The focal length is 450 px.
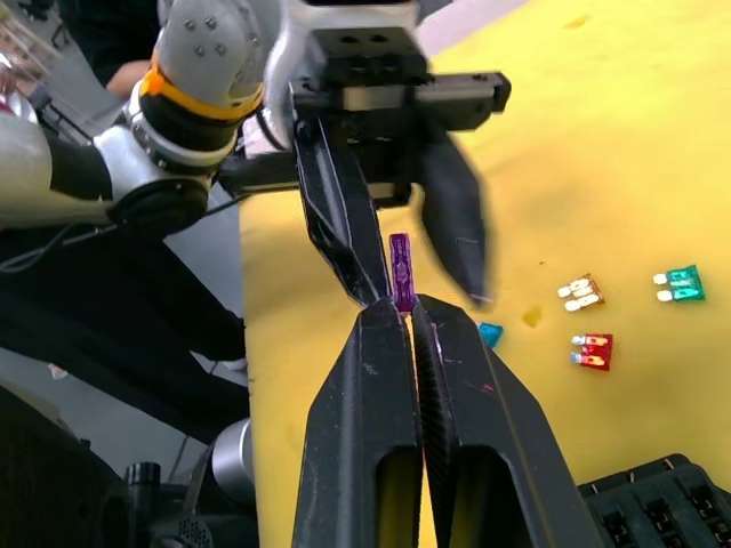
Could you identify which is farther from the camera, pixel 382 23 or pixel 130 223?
pixel 130 223

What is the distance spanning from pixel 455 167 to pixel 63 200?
241 mm

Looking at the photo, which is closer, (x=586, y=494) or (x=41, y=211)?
(x=586, y=494)

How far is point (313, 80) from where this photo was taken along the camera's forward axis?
0.145 m

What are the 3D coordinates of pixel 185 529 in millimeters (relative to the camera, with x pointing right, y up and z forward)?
(-133, -183, 327)

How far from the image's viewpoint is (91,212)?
0.279 meters

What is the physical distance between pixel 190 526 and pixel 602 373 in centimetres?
30.3

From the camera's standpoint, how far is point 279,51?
161mm

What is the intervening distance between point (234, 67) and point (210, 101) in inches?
1.07

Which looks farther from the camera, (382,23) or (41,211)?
(41,211)

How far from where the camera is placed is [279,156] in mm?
163

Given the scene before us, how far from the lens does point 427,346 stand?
0.075m

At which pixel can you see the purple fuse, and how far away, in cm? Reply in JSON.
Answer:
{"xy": [400, 272], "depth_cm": 10.3}

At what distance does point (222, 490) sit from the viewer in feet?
1.270

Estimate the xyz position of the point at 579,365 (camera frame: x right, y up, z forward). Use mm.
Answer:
(105, -43, 222)

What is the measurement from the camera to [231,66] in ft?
0.726

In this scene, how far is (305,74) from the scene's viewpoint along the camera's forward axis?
0.155 meters

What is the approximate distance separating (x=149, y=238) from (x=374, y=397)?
296 mm
